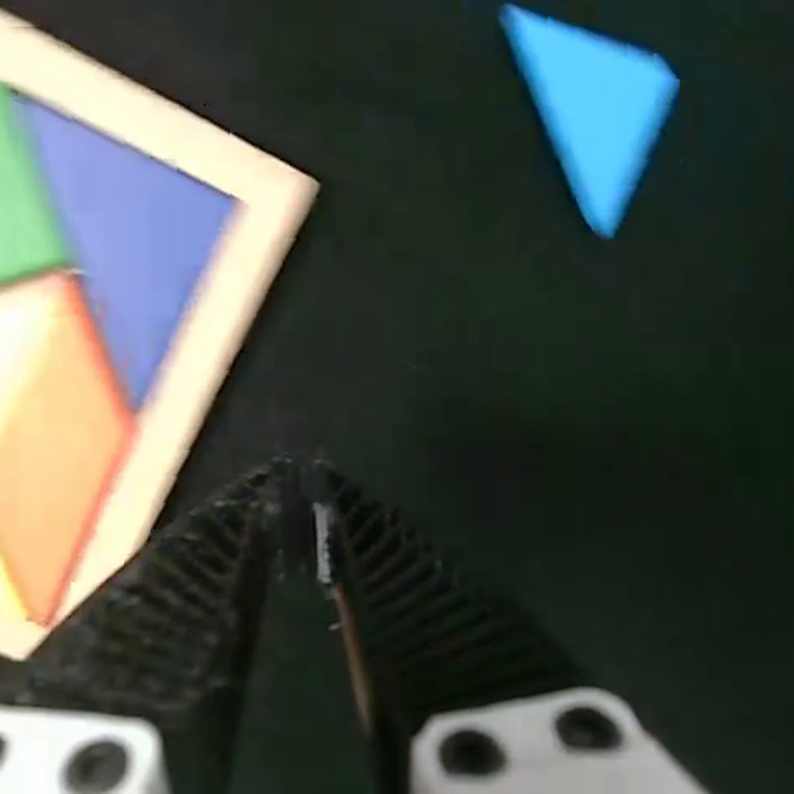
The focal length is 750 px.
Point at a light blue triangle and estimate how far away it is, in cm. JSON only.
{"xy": [594, 101], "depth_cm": 15.4}
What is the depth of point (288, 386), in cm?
16.6
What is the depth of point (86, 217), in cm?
15.4
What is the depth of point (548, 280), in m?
0.166
